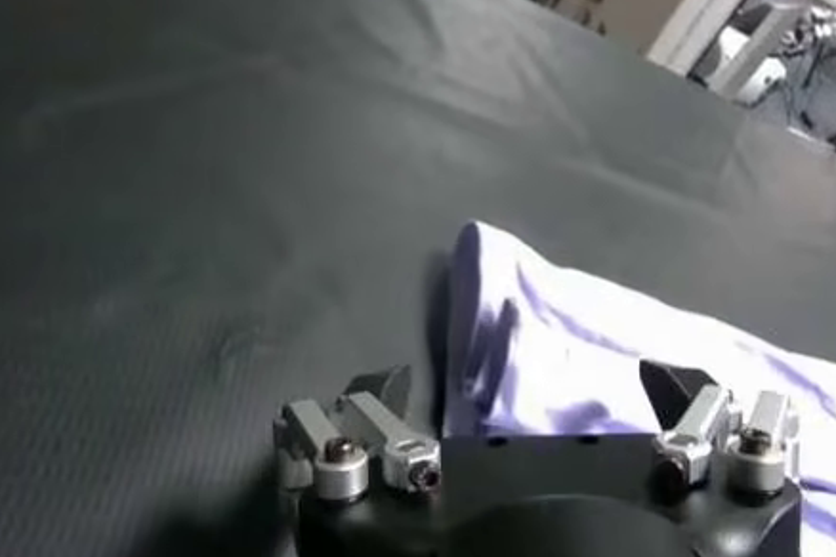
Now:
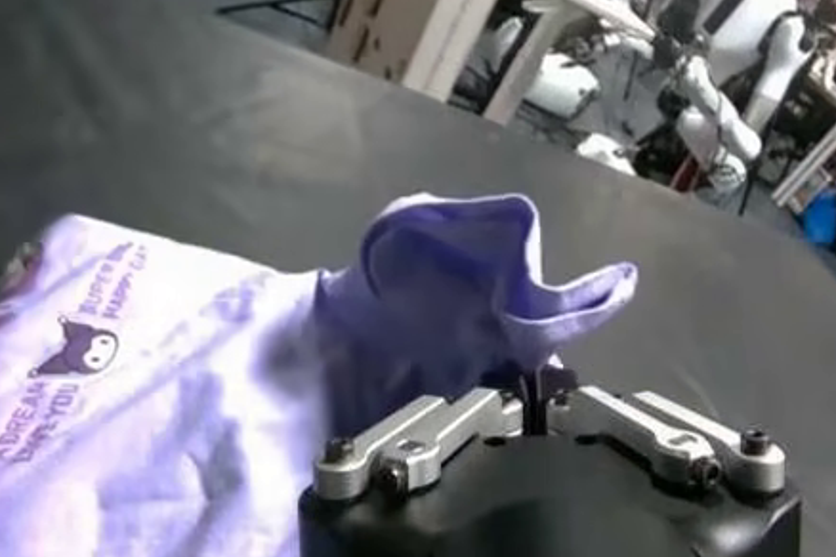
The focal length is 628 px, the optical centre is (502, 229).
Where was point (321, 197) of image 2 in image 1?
[747, 231]
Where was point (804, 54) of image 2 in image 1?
out of view
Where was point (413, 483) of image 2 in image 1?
moved
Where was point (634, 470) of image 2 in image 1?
on the gripper
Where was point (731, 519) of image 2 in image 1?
on the gripper
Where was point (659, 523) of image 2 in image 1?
on the gripper
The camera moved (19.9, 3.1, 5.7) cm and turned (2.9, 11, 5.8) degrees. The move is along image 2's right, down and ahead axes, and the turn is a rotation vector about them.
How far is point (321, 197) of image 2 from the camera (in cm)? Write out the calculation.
Match in image 1: (747, 231)
Lens distortion: small
With the camera's turn undone = (747, 231) rotated by (-2.9, -11, -5.8) degrees = (617, 244)
Disparity in x = 617 - 321 = 296 px
Pixels from centre = 617 - 502 = 115 px
Depth = (focal length * move right - pixels from centre * move ahead) / disparity = (628 * 19.9 - 115 * 5.7) / 296 = (12497.2 - 655.5) / 296 = 11841.7 / 296 = 40.0 cm
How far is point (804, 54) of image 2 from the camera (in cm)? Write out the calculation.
Match in image 1: out of view, so can't triangulate
Depth by eye ≈ 180.5 cm
